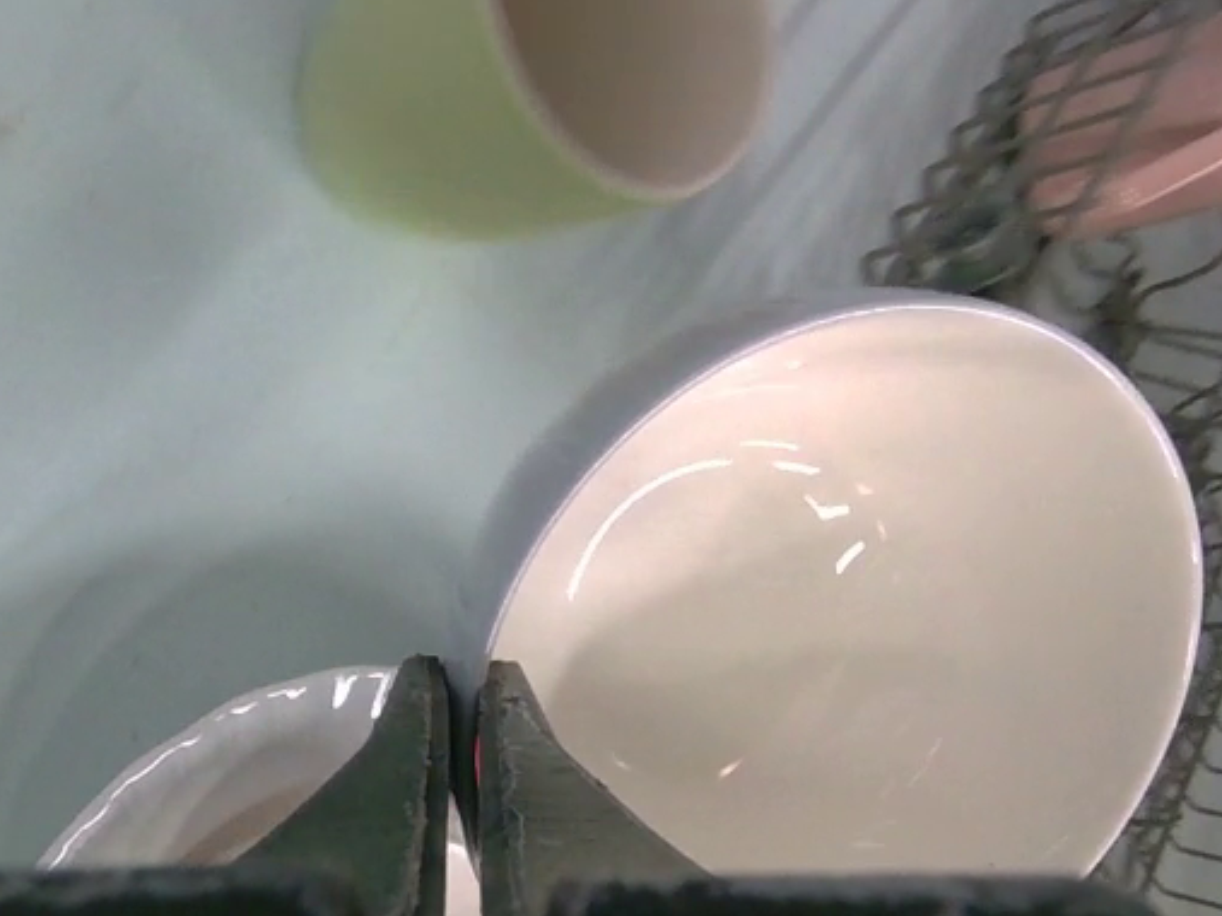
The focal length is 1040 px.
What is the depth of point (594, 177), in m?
0.21
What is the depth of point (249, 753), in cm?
23.6
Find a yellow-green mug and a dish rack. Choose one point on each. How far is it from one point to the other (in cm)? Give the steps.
Yellow-green mug: at (526, 102), depth: about 19.5 cm
Dish rack: at (1220, 302), depth: about 60.3 cm
Offset across the image: about 42.9 cm
Depth offset = 60.3 - 19.5 = 40.8 cm
Distance = sqrt(offset across the image^2 + depth offset^2) = sqrt(42.9^2 + 40.8^2) = 59.2 cm
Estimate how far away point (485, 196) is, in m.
0.23
